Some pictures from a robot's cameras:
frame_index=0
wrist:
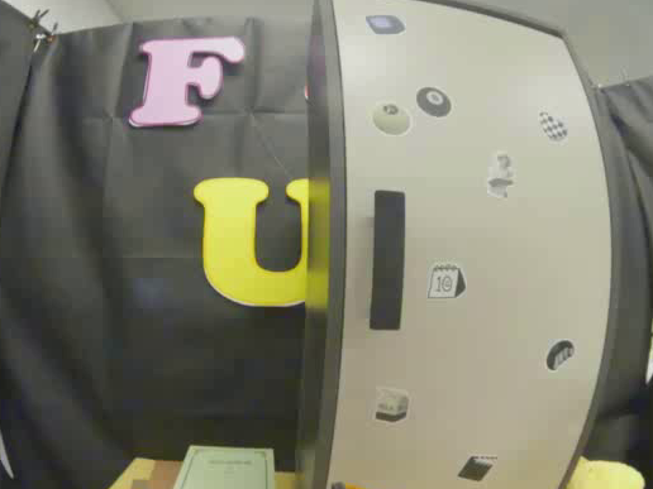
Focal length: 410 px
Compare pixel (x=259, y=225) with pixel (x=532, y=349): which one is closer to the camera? That would be pixel (x=532, y=349).
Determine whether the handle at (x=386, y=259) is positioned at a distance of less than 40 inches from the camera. Yes.
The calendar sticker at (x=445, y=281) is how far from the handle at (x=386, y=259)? Somewhere around 3.2 inches.
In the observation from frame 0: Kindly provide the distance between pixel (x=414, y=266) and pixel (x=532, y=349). About 7.3 inches, straight-line.
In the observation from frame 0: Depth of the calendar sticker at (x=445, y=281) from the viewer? Estimated at 15.8 inches.
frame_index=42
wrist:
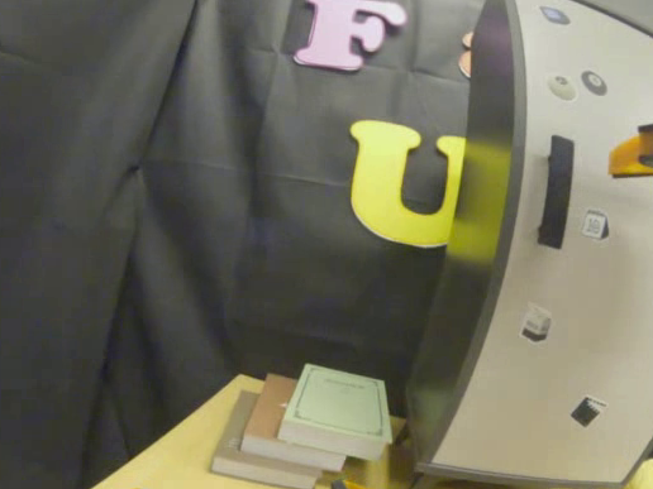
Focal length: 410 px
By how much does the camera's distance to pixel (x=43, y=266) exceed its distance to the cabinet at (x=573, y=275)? Roughly 9.0 inches.
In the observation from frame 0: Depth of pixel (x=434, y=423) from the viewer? Maybe 15.4 inches.
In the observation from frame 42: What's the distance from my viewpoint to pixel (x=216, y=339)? Around 35.8 inches.
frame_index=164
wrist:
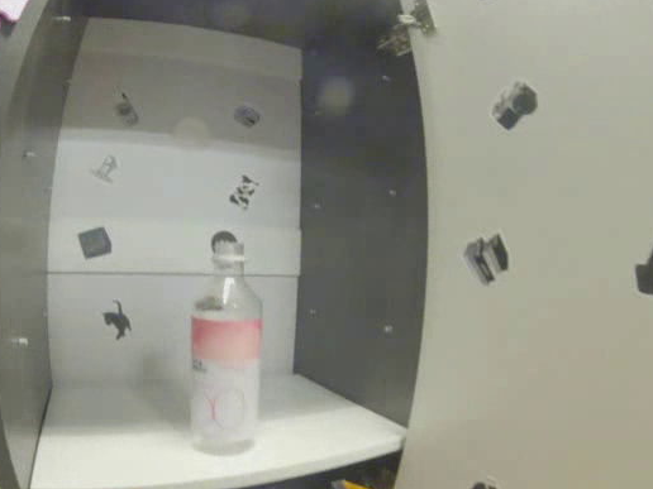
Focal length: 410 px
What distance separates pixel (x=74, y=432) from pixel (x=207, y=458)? They're about 5.3 inches apart.
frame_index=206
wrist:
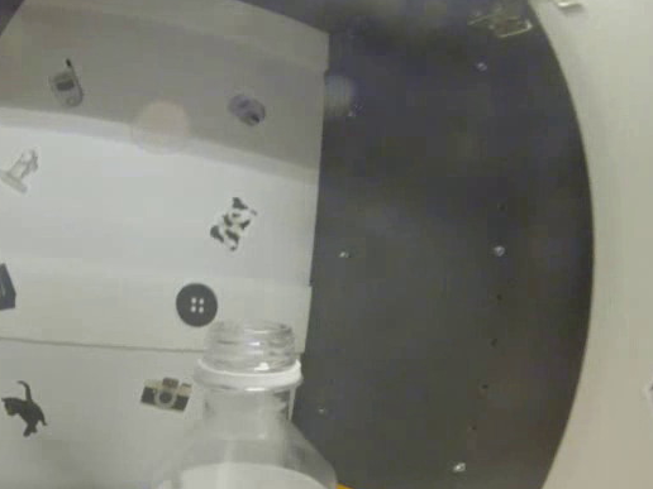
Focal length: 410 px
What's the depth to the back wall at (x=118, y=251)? 11.3 inches from the camera.
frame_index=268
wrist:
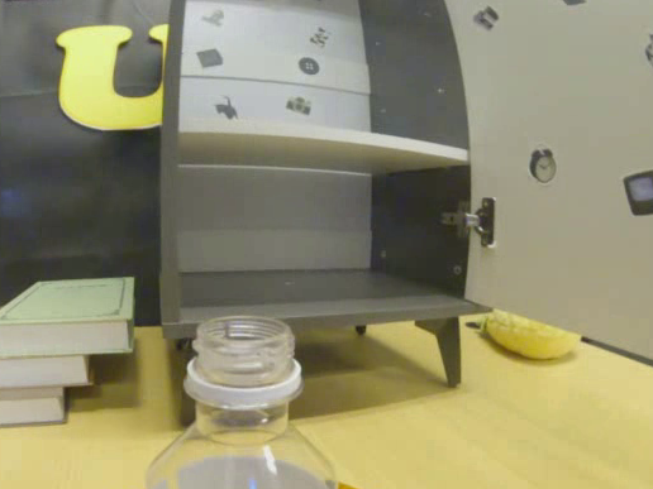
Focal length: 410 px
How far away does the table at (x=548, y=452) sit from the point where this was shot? Maybe 12.7 inches.
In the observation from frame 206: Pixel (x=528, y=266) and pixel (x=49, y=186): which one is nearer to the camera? Looks like pixel (x=528, y=266).
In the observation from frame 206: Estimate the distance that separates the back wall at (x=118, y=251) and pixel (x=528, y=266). roughly 11.4 inches
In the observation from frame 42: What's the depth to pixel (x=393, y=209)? I'd estimate 35.3 inches.
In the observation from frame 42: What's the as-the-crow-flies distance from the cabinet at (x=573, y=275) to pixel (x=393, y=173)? I get 21.8 inches.
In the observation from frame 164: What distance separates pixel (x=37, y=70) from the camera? I'd say 8.4 inches.
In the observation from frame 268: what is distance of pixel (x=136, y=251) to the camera Depth: 27.3 inches.
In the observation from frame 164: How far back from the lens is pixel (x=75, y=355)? Close to 16.2 inches.
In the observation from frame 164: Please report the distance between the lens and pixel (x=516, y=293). 11.1 inches, roughly.
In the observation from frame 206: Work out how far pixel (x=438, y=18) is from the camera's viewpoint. I'd say 12.0 inches.
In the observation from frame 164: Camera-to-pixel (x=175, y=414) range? Roughly 14.2 inches from the viewpoint.
